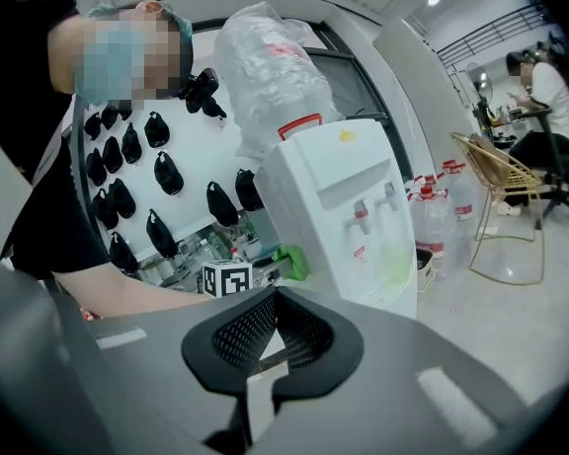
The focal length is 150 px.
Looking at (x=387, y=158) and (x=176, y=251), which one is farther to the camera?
(x=176, y=251)

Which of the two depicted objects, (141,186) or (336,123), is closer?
(336,123)

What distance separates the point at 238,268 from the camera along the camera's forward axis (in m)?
0.250

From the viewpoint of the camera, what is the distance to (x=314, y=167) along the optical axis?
22.2 centimetres

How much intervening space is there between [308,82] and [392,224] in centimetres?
39.6

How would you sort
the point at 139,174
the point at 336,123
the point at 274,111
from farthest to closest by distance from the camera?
the point at 139,174 > the point at 274,111 > the point at 336,123

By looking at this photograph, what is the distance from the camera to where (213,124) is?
0.732 m

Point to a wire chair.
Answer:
(497, 188)

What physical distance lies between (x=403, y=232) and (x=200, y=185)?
0.937 metres

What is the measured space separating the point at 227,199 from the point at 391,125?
1.689 meters

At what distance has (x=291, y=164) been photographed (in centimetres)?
21.3

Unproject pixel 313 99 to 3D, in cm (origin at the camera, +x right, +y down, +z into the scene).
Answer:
(7.0, -28.6, 26.3)

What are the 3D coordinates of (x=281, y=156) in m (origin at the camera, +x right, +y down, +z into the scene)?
(-0.005, -0.110, 0.214)

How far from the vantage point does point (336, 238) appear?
286 mm

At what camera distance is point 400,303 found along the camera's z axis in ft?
0.942

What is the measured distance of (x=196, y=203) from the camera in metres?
0.761

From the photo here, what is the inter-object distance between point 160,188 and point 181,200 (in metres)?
0.154

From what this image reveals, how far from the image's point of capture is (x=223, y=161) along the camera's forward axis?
0.784 meters
